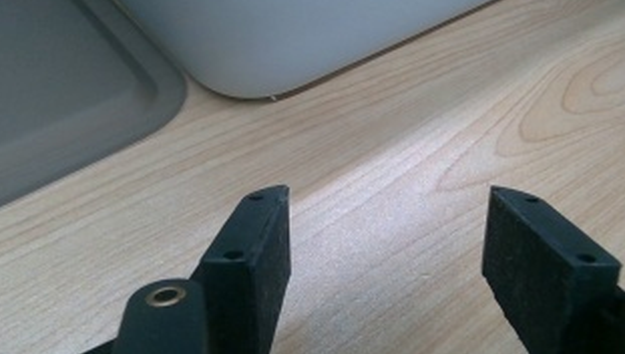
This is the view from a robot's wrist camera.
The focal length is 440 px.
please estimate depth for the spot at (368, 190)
About 14.6 centimeters.
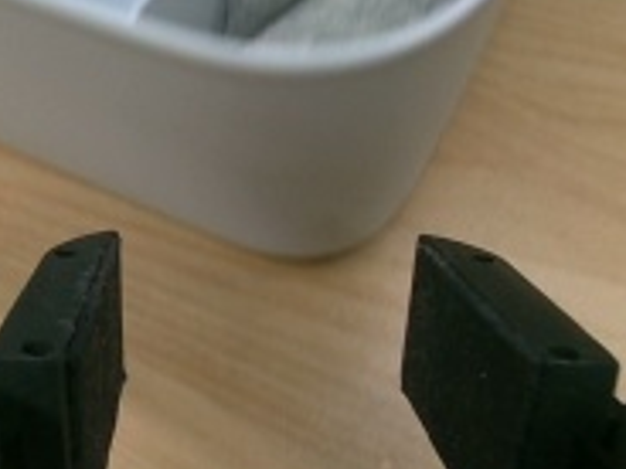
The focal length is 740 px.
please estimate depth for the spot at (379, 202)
About 15.6 centimeters.
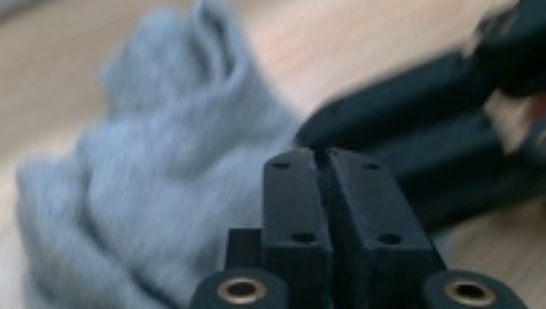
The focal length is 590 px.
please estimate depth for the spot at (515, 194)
About 10.7 centimeters.
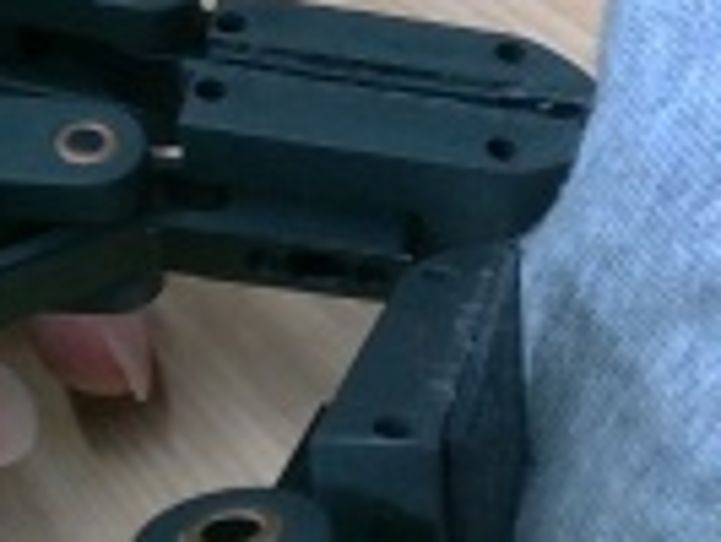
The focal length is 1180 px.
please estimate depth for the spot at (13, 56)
About 13.2 centimeters.
